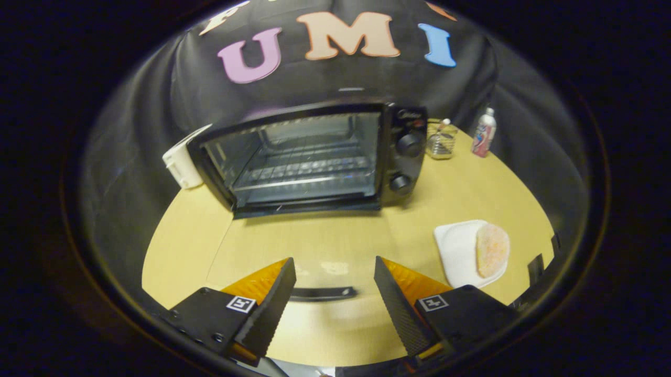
depth gap the white plate near column 457, row 246 vs the spot at pixel column 327, row 112:
39 millimetres
range to the spot at pixel column 349, row 192:
273 millimetres
farther object (the spot at pixel column 341, row 81 | the table near column 335, row 246):
the spot at pixel column 341, row 81
distance camera to the spot at pixel column 327, row 81:
509 millimetres
